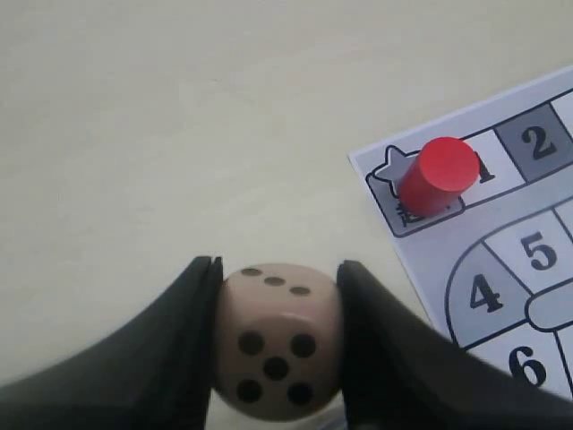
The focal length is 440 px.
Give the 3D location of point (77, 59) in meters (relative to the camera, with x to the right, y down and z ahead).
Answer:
(-0.163, -0.106, 0.350)

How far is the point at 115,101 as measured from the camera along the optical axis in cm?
33.6

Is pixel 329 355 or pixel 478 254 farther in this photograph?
pixel 478 254

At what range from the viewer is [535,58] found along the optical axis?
0.332m

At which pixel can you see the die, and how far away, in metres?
(277,344), 0.100 metres

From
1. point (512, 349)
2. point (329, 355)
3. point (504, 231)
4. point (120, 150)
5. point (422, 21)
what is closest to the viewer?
point (329, 355)

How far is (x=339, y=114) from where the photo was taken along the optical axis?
325mm

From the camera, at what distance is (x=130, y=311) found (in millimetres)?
286

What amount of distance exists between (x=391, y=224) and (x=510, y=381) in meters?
0.235

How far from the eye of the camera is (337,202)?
0.303m

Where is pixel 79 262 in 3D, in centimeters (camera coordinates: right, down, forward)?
(-13.8, 4.5, 29.8)

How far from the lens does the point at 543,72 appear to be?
0.328 m

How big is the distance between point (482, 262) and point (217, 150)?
0.639 ft

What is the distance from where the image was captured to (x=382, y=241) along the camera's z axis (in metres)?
0.293

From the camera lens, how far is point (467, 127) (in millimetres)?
317

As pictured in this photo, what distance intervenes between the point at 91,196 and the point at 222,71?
0.134m

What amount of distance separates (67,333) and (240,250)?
0.394ft

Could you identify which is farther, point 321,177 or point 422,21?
point 422,21
